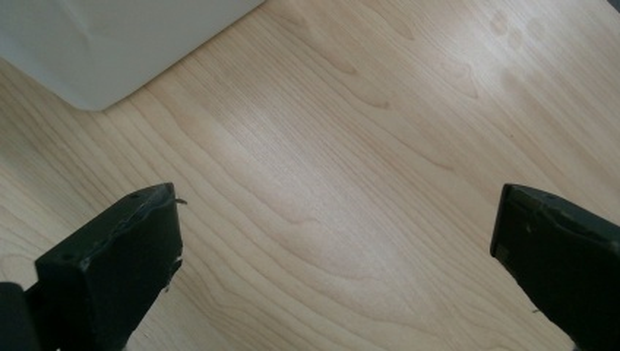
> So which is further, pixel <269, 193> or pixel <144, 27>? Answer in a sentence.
From the camera's viewpoint, the farther of pixel <269, 193> and pixel <144, 27> is pixel <269, 193>.
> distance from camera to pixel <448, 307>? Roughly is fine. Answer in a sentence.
Seen from the camera, pixel <448, 307> lies at a depth of 21 centimetres.
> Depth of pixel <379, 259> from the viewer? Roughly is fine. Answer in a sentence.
From the viewpoint of this photo, pixel <379, 259> is 20 centimetres away.
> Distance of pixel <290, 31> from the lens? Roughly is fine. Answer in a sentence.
The depth of pixel <290, 31> is 22 centimetres.
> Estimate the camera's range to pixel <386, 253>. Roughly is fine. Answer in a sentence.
Pixel <386, 253> lies at roughly 21 centimetres from the camera.
